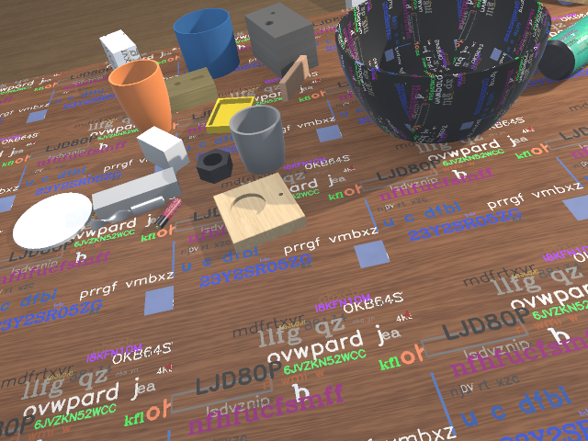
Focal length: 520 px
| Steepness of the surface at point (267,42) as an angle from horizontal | 90 deg |
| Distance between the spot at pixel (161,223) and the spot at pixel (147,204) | 3.9 cm |
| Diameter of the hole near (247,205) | 4.0 cm |
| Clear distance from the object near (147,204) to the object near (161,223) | 0.9 cm |
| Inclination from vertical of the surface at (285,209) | 90 deg |
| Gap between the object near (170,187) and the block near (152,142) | 1.3 cm |
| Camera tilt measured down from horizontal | 44 deg |
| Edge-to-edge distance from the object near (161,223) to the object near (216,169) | 4.5 cm |
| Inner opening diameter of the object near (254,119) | 5.4 cm |
